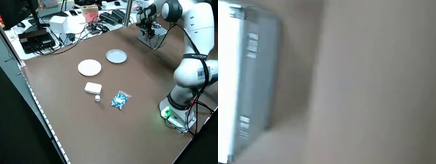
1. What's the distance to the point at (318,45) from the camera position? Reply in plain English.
I'd say 48.3 cm.
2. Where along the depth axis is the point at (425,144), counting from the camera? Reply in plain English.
Roughly 48.3 cm from the viewpoint.
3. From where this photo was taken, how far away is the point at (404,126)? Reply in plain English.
Estimated at 48.3 cm.
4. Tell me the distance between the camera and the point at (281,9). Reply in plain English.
Close to 48.2 cm.
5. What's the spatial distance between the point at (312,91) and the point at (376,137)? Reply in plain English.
The distance is about 15.5 cm.
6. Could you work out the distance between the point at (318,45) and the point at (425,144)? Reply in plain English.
Straight line: 27.5 cm.
